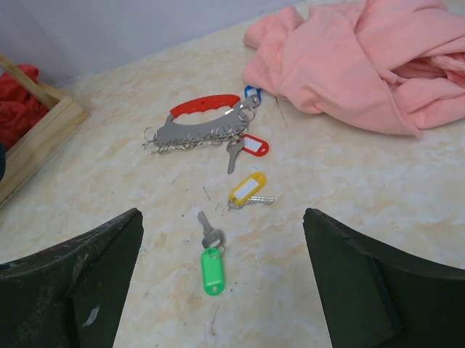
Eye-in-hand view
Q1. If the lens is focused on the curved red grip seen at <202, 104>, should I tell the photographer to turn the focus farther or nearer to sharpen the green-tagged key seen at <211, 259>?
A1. Nearer.

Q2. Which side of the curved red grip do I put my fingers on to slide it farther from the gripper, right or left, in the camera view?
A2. Right.

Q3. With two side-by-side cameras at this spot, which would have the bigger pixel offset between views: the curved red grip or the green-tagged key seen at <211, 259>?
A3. The green-tagged key.

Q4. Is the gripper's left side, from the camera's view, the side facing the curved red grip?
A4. Yes.

